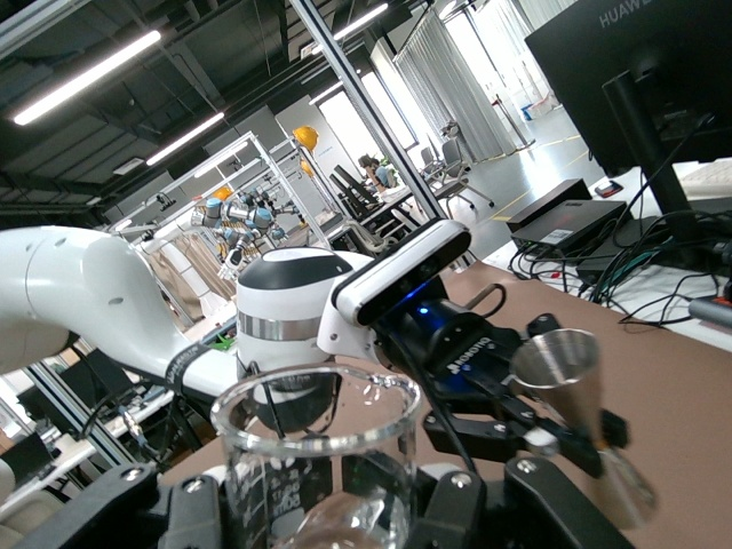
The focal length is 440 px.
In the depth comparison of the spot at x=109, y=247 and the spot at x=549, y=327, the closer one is the spot at x=549, y=327.
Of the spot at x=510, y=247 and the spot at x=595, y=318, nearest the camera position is the spot at x=595, y=318.
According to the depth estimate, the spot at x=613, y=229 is 91 cm from the camera.
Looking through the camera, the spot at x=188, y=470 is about 122 cm away.
